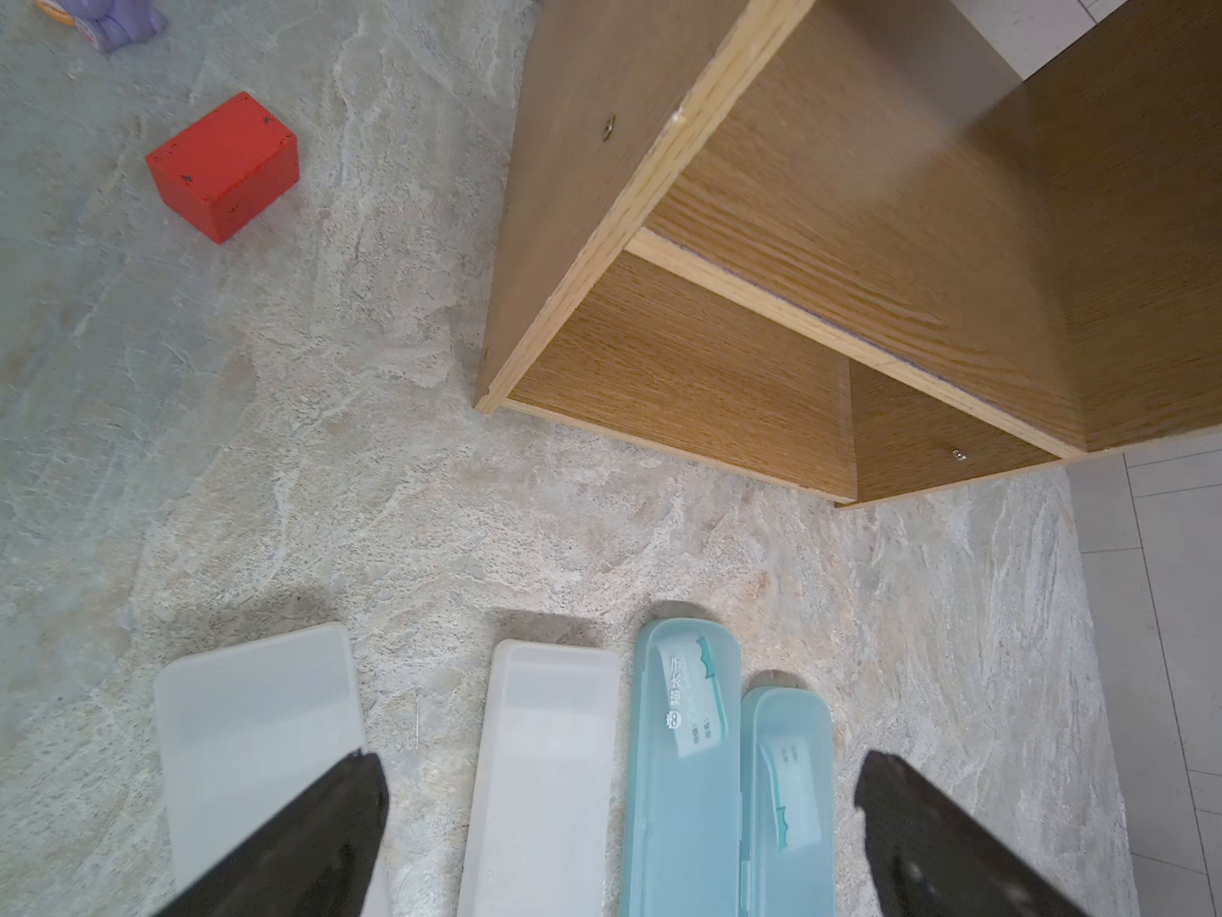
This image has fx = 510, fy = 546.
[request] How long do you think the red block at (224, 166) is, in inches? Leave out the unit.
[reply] 2.4
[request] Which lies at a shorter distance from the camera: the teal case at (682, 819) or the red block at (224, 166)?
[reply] red block
